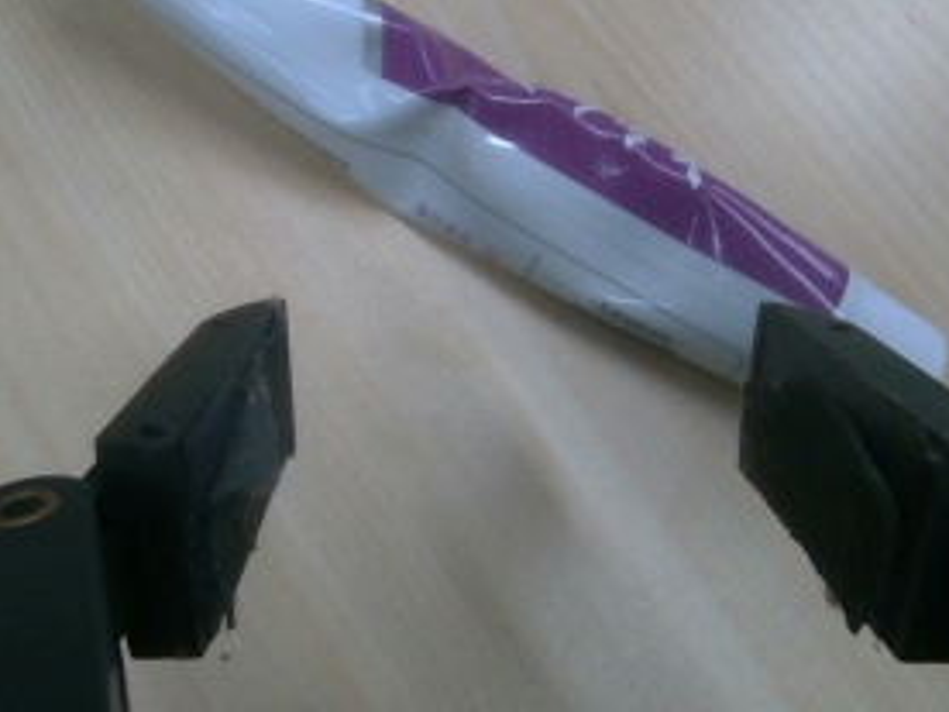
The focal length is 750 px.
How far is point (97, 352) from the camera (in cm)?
14.2
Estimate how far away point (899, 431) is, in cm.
7.1
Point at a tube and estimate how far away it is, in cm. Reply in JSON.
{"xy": [493, 159], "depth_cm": 14.4}
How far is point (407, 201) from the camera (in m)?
0.15
